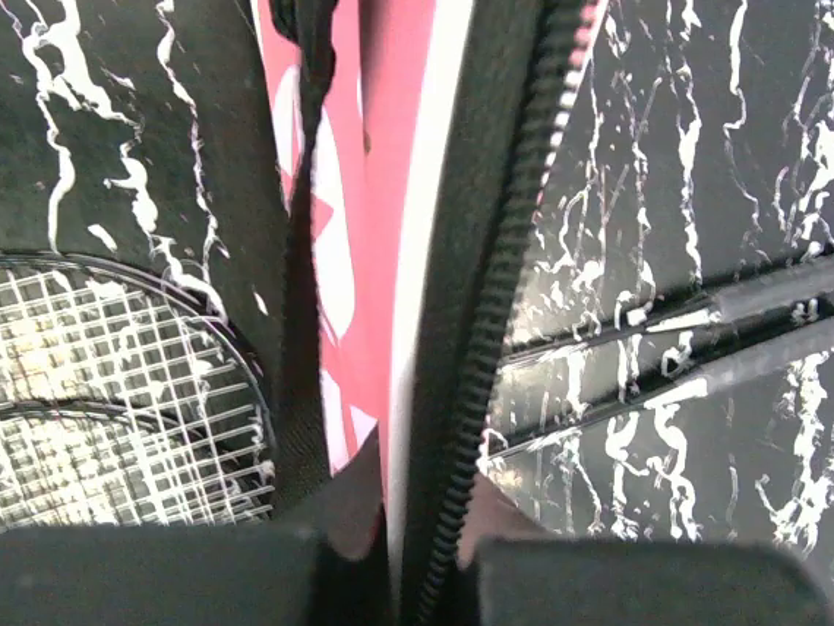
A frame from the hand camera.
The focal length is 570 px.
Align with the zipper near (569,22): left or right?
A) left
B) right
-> B
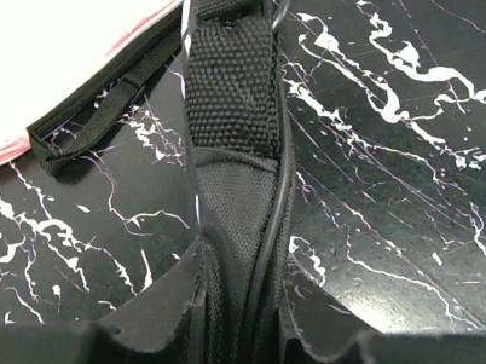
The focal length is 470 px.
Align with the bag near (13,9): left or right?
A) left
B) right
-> A
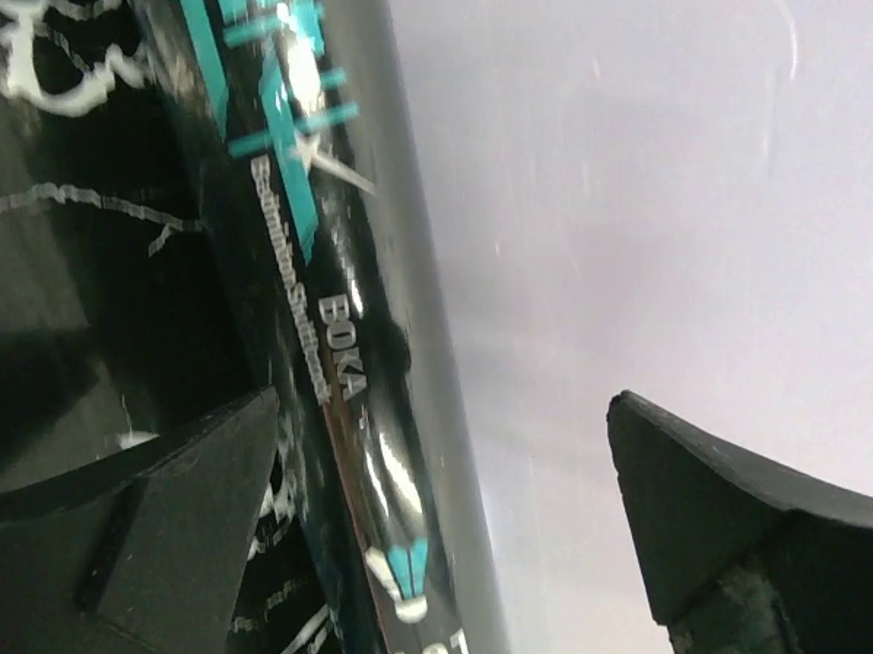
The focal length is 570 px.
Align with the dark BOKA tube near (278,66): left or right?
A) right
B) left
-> B
